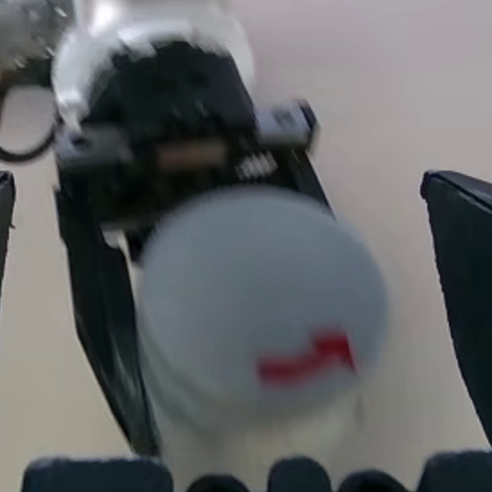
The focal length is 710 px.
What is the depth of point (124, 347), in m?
0.169
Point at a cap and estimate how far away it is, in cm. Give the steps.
Pixel: (263, 291)
Opposite edges: (140, 322), (386, 293)
Span in pixels = √((386 − 140)² + (322 − 293)²) = 248 px
Physical span ≈ 4.8 cm
Depth = focal length × physical span ÷ span in pixels = 710 × 4.8 ÷ 248 = 13.7 cm
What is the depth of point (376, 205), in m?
0.367
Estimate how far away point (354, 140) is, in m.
0.404
